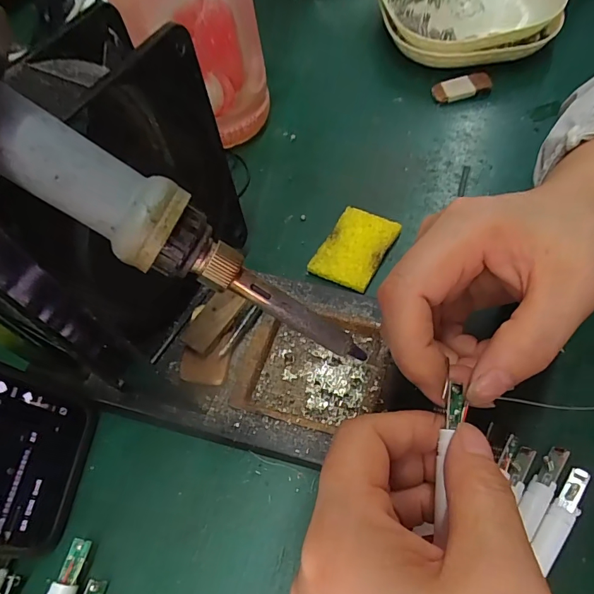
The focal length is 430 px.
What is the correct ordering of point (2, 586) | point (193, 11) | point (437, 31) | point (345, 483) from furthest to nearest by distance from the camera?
point (437, 31), point (193, 11), point (2, 586), point (345, 483)

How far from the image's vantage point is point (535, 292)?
5.88 inches

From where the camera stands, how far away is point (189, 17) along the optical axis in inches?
10.86

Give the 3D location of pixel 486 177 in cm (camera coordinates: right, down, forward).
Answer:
(13.6, -8.1, 30.8)

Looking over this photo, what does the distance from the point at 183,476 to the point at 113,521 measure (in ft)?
0.125

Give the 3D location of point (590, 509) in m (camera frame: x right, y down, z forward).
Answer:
(0.142, 0.102, 0.179)

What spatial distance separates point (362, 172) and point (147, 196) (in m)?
0.243

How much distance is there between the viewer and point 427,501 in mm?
153

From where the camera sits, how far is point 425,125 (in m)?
0.338

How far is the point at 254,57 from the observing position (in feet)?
1.040

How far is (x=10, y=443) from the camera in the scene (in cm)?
19.8

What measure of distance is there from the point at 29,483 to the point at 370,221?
0.234m

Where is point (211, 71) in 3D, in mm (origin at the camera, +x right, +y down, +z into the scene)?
(-48, -133, 299)

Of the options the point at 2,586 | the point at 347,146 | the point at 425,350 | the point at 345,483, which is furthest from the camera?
the point at 347,146

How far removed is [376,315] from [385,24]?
26.5 centimetres

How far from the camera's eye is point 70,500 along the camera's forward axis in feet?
0.702

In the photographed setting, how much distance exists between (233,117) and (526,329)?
0.250m

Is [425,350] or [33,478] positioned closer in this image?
[425,350]

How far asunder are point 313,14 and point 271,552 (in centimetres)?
44.8

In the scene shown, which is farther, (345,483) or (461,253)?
(461,253)

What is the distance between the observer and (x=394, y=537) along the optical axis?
0.346 ft

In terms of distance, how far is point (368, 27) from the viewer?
1.356 feet
